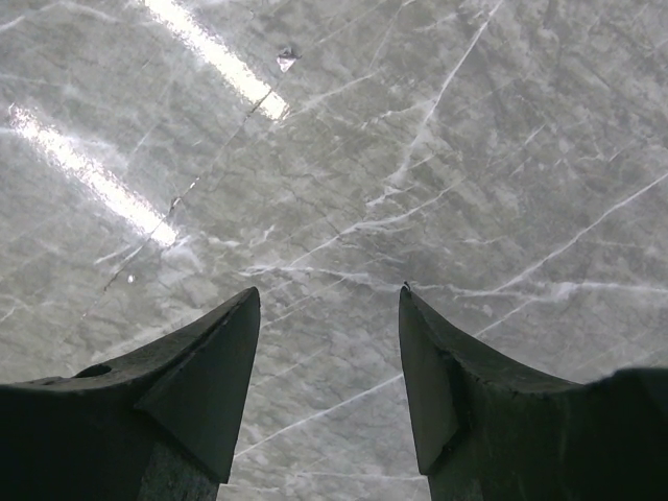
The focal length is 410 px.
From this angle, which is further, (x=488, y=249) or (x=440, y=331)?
(x=488, y=249)

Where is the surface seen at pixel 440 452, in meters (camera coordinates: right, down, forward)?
(0.021, 0.043, 0.086)

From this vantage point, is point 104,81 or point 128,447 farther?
point 104,81

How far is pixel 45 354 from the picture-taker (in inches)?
10.07

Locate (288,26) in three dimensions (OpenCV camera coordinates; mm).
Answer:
(-30, -126, 232)

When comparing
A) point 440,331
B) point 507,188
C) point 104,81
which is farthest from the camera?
point 507,188

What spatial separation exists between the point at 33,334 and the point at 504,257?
0.304 meters

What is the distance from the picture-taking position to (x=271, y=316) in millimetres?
264

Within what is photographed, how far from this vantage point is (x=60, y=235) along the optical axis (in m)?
0.242

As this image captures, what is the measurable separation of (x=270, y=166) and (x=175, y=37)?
87 mm

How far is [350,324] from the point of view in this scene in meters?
0.270

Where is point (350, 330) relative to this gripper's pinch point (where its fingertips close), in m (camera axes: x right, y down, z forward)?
(0.011, 0.036, 0.122)

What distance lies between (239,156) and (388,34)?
0.112 metres

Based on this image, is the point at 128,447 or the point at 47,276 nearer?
the point at 128,447

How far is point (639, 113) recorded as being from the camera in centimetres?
26.0

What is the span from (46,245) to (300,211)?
153 mm

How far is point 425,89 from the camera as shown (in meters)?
0.245

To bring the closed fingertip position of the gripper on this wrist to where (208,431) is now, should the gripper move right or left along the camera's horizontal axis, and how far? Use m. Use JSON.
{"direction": "left", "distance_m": 0.026}

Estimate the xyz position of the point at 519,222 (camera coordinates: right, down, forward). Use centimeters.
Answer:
(11.6, -1.7, 26.7)

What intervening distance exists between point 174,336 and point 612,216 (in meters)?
0.284

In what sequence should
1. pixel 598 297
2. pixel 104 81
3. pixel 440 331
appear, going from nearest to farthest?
1. pixel 440 331
2. pixel 104 81
3. pixel 598 297

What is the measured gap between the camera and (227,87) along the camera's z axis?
0.235m

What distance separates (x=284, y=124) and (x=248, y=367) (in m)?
0.156

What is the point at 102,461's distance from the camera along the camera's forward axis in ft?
0.192

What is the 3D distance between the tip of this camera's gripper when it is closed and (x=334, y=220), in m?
0.112

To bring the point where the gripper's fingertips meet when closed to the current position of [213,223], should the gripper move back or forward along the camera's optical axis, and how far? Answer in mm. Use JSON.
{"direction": "forward", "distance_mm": 100}

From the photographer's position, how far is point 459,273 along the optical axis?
271 mm
